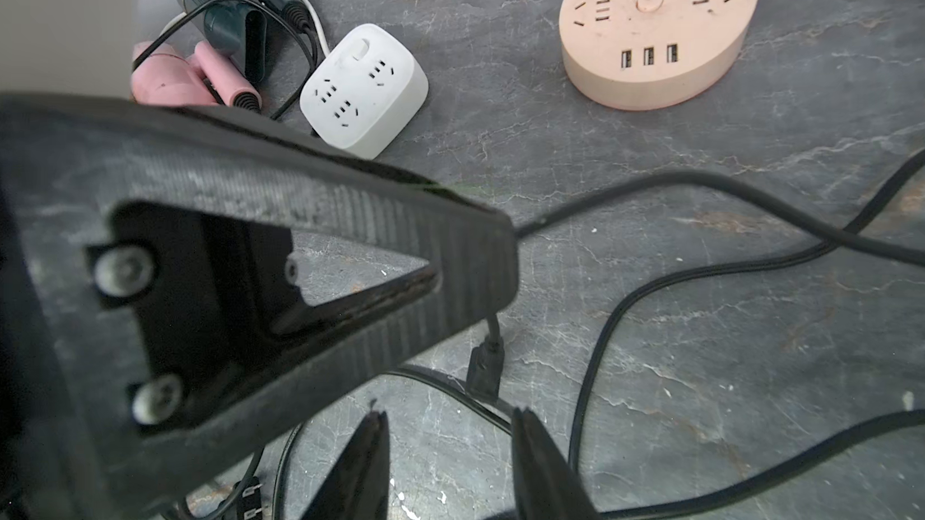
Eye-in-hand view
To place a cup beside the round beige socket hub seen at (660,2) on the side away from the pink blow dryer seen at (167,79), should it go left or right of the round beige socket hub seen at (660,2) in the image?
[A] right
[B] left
A
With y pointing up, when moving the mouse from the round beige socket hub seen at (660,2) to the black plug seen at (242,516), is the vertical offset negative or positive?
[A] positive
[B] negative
B
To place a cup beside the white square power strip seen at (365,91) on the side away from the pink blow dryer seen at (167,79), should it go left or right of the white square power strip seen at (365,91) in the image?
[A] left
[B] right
B
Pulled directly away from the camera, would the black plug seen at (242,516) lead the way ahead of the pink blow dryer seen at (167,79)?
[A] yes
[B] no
B
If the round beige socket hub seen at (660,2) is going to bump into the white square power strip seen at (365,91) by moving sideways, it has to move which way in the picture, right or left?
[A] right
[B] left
B
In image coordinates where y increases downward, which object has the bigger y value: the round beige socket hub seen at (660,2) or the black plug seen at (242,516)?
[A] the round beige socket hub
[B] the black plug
B
